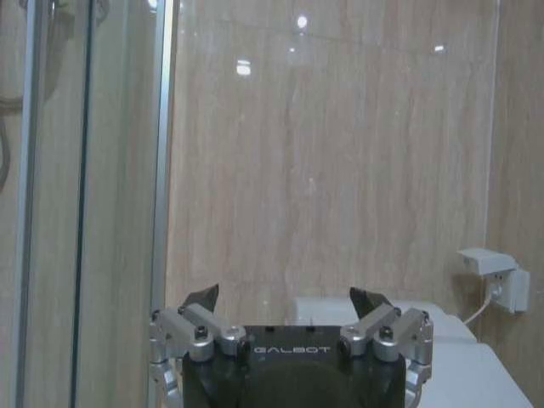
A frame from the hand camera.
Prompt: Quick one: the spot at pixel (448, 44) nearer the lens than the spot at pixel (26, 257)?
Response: no

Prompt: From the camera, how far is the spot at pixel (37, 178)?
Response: about 349mm

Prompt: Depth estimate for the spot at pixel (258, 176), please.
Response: about 827mm

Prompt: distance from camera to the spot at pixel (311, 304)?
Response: about 722mm

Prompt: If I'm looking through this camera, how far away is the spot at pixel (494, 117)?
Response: about 934mm

